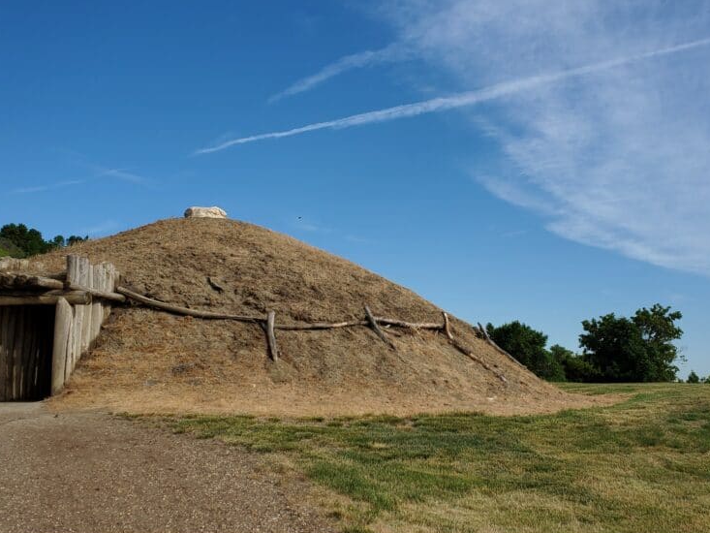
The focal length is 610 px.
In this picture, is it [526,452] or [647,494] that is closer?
[647,494]

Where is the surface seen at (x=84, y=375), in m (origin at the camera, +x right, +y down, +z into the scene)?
(-6.52, 2.64, 15.39)

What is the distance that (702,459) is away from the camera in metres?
10.4

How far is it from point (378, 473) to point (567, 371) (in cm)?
3105

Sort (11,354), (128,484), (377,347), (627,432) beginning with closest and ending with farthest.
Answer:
(128,484)
(627,432)
(11,354)
(377,347)

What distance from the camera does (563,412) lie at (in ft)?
51.3

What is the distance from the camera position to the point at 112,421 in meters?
11.9

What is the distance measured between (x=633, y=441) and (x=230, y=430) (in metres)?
7.65

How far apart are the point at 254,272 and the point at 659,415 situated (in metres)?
13.0

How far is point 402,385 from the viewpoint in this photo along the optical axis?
56.2 ft

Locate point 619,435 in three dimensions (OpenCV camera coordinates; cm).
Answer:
(534, 342, 1209)

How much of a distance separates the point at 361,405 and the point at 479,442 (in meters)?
4.53

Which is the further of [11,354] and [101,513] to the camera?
[11,354]

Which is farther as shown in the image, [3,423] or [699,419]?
[699,419]

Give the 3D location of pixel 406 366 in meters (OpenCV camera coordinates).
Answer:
(1.54, 2.98, 18.22)

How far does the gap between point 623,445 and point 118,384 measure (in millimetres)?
11355

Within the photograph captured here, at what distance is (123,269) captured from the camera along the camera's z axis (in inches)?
759

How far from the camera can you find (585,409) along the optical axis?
16508 millimetres

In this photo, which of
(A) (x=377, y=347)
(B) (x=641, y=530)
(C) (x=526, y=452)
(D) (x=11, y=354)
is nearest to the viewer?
(B) (x=641, y=530)

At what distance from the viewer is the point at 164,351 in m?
16.6

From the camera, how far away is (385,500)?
7.06 metres

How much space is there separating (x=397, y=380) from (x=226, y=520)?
11370 mm

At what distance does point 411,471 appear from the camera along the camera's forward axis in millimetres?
8593
